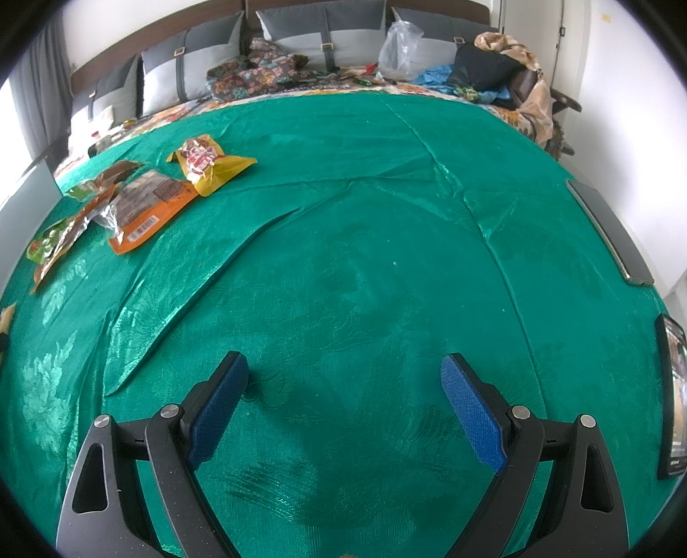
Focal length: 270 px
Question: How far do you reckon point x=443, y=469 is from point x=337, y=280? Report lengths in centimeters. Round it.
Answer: 11

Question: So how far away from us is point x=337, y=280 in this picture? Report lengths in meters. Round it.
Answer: 0.14

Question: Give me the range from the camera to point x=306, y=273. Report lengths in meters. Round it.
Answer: 0.14

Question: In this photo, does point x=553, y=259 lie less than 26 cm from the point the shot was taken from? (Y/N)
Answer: Y

